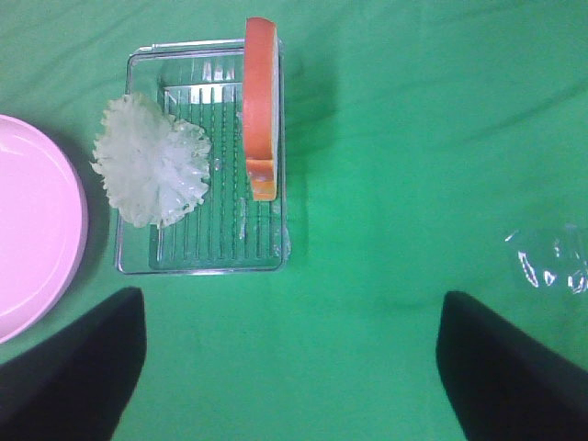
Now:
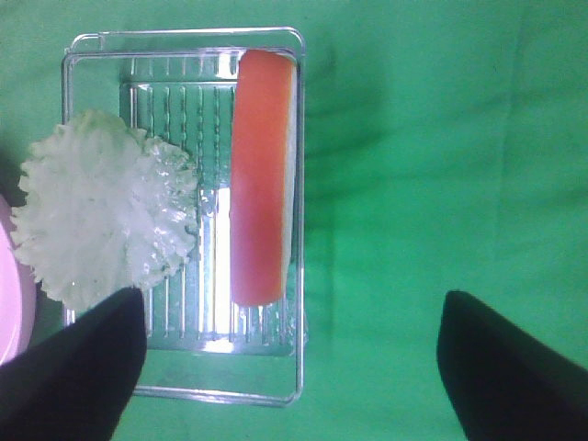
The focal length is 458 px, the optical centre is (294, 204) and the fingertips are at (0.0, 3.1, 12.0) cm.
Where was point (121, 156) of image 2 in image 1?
[158, 130]
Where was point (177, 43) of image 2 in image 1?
[201, 48]
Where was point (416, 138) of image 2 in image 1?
[360, 111]
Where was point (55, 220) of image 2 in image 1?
[118, 153]
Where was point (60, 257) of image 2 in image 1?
[119, 179]
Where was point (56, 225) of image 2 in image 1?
[118, 157]
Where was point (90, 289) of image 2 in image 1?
[135, 210]
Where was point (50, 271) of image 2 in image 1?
[112, 185]
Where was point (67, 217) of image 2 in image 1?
[125, 154]
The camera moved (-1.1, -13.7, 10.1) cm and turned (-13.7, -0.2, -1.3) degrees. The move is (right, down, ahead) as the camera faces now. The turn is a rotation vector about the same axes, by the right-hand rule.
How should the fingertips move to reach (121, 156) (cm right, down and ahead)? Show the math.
In image 1: (158, 130)
Lens distortion: small
Without the rotation = (158, 130) rotated by (13.7, 0.2, 1.3) degrees = (153, 8)
Parallax in y = 8 − 156 = -148 px
Pixels from centre = 8 − 204 = -196 px
Depth = (focal length × move down − pixels from centre × move ahead) ÷ parallax = (458 × (-13.7) − (-196) × 10.1) ÷ (-148) = (-6274.6 − (-1979.6)) ÷ (-148) = -4295 ÷ (-148) = 29.0 cm
Right of the camera ≈ -10.8 cm
Down from the camera ≈ -3.0 cm
Offset = (right, down, depth) − fingertips = (-10.8, -3.0, 29.0) − (0.0, 3.1, 12.0) = (-10.8, -6.1, 17.0) cm
Is that point where the fingertips would close? no
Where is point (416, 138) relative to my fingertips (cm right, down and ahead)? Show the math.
In image 1: (360, 111)
Lens distortion: small
Without the rotation = (360, 111) rotated by (13.7, 0.2, 1.3) degrees = (371, -10)
Parallax in y = -10 − 138 = -148 px
Pixels from centre = -10 − 204 = -214 px
Depth = (focal length × move down − pixels from centre × move ahead) ÷ parallax = (458 × (-13.7) − (-214) × 10.1) ÷ (-148) = (-6274.6 − (-2161.4)) ÷ (-148) = -4113.2 ÷ (-148) = 27.8 cm
Right of the camera = (x − centre x) × depth ÷ focal length = (416 − 294) × 27.8 ÷ 458 = 7.4 cm
Down from the camera = (y − centre y) × depth ÷ focal length = (138 − 204) × 27.8 ÷ 458 = -4.0 cm
Offset = (right, down, depth) − fingertips = (7.4, -4.0, 27.8) − (0.0, 3.1, 12.0) = (7.4, -7.1, 15.8) cm
Is that point where the fingertips would close? no
